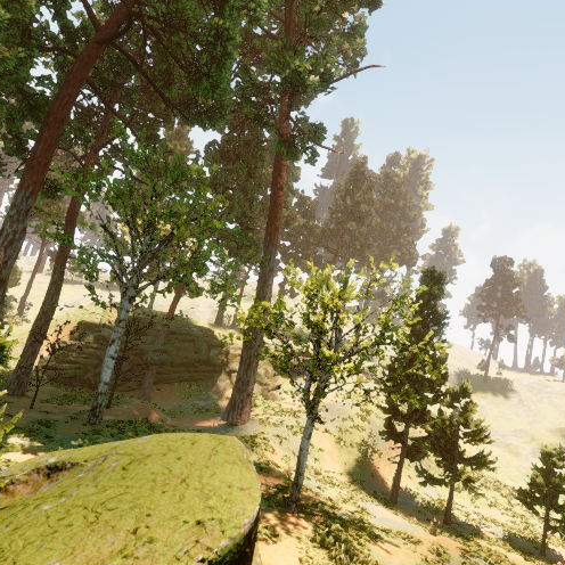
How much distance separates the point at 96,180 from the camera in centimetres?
1900

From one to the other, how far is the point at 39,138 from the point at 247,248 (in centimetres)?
1839

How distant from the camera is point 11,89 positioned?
21186 millimetres

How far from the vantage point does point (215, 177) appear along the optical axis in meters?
33.8

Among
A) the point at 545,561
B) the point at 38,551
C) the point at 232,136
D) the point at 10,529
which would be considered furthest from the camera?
the point at 232,136

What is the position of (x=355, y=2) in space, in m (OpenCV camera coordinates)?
(5.55, -20.67, 27.94)

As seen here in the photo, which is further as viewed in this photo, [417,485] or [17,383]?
[417,485]

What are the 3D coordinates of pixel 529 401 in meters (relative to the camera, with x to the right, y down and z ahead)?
(41.26, 19.97, 57.70)

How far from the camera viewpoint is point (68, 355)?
3301 cm

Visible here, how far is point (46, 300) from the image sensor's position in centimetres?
2511

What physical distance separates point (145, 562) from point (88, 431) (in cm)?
1680

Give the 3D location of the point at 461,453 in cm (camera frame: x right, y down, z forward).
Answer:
(1203, 1150, 2317)

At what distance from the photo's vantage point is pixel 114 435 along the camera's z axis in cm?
1864

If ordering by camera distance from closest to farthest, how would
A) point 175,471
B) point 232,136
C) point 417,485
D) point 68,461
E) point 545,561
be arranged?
point 175,471, point 68,461, point 545,561, point 417,485, point 232,136

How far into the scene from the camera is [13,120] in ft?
71.0

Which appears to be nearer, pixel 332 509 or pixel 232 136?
pixel 332 509

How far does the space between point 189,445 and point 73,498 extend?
7.46 ft

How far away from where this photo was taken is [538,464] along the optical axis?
1352 inches

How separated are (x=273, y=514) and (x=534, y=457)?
36530 mm

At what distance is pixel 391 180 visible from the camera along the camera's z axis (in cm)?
6774

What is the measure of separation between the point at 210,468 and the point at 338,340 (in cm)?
931

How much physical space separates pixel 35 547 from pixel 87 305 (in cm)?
3871

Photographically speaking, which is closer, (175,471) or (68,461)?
(175,471)
